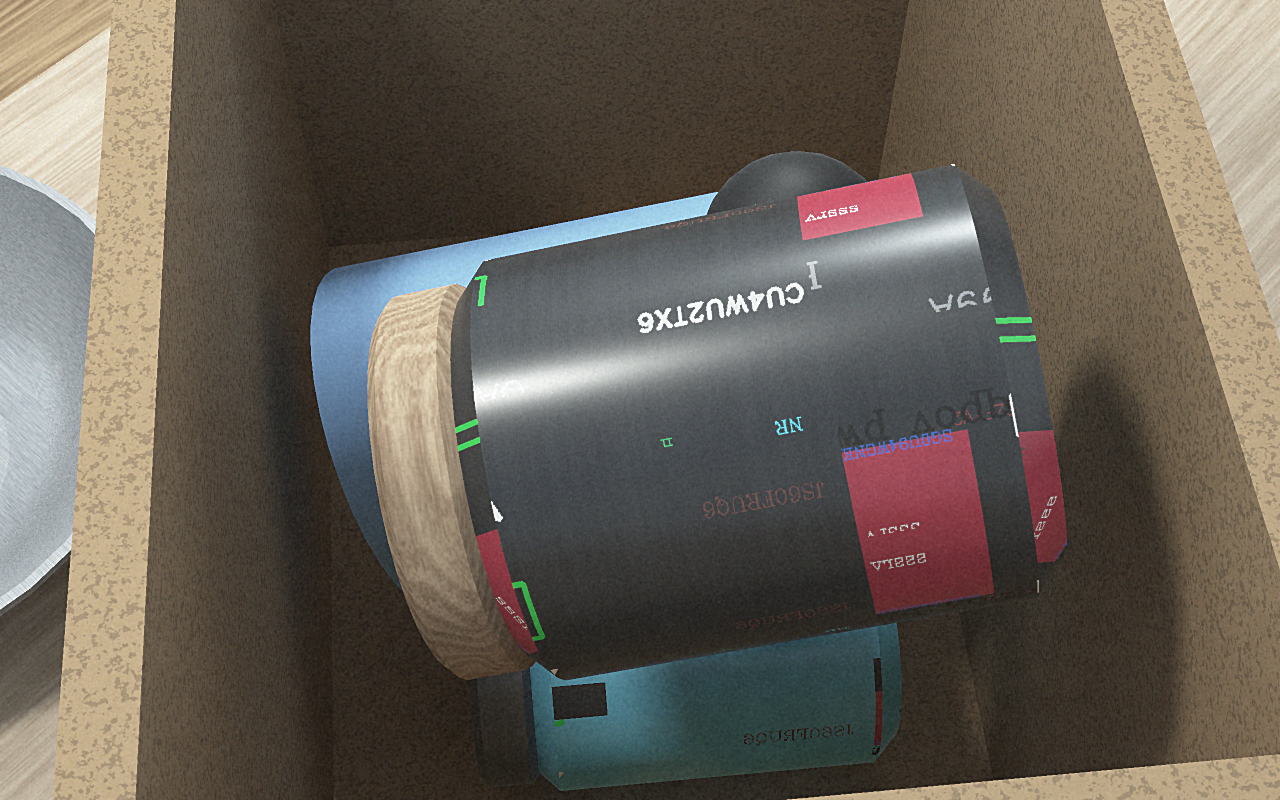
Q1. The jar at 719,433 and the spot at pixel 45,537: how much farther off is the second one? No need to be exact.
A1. Estimated 22 centimetres.

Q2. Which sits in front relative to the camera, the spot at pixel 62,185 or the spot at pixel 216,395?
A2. The spot at pixel 216,395 is closer to the camera.

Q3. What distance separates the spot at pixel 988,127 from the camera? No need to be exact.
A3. 45 centimetres from the camera.

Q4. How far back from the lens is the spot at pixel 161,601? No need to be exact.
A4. I'd estimate 30 centimetres.

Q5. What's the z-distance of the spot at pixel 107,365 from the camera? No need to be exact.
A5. 31 centimetres, roughly.

